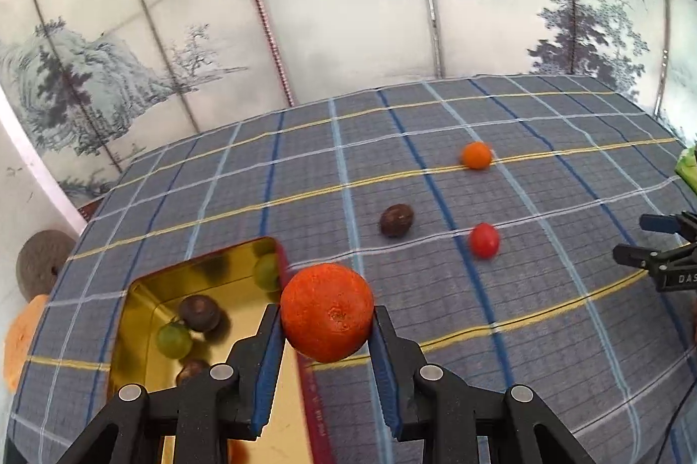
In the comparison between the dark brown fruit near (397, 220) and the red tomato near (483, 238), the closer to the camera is the red tomato.
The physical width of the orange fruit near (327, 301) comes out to 3 cm.
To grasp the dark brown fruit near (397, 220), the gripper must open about 3 cm.
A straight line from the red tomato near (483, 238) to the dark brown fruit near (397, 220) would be 9 cm long.
